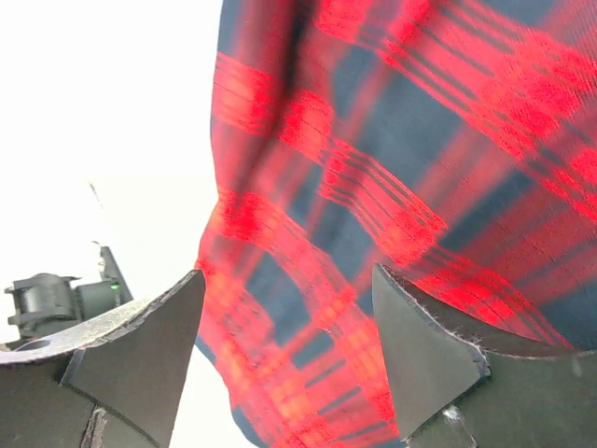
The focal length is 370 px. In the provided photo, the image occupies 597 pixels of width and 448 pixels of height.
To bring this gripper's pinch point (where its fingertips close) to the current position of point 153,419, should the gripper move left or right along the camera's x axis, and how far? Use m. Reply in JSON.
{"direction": "left", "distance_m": 0.034}

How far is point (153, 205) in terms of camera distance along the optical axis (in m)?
0.487

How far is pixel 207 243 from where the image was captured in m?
0.304

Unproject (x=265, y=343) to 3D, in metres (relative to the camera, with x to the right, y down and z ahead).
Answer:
(-0.027, 0.090, 0.284)

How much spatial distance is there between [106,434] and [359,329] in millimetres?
166

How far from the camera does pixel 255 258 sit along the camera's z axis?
287mm

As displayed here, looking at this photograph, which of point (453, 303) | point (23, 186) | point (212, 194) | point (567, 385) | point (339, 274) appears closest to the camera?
point (567, 385)

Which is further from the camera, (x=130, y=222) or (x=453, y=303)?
(x=130, y=222)

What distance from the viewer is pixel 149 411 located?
95 millimetres

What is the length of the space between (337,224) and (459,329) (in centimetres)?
14.6

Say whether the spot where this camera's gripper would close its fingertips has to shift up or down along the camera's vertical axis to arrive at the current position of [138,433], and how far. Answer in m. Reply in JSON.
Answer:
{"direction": "down", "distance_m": 0.031}

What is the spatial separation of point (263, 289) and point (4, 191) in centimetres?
66.7

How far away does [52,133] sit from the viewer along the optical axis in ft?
2.190

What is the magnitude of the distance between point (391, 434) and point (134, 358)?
0.186 m

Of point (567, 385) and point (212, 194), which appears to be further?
point (212, 194)

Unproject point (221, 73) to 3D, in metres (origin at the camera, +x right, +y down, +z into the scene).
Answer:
(-0.049, -0.096, 0.229)

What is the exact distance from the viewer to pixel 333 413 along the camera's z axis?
24.3cm

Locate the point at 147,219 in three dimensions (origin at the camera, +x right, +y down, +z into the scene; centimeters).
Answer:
(-21.1, -1.0, 50.8)

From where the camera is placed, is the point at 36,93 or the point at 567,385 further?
the point at 36,93

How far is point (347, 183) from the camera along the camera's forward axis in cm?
21.1

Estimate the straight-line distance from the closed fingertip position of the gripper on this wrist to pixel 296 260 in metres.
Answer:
0.113

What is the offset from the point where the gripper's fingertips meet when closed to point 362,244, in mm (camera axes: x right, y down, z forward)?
(41, -9, 63)

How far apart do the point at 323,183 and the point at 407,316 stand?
0.441 ft

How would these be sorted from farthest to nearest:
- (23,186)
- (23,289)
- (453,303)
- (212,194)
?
(23,186) > (23,289) > (212,194) > (453,303)

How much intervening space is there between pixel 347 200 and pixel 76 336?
0.522ft

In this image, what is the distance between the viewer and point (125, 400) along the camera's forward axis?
8.3 centimetres

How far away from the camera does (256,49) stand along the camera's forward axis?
0.216 m
